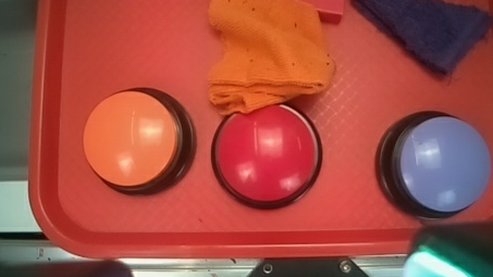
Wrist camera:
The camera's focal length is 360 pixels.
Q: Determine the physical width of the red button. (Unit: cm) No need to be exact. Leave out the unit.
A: 8
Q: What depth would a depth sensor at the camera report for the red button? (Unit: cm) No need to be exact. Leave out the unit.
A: 26
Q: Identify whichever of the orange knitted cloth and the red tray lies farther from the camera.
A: red tray
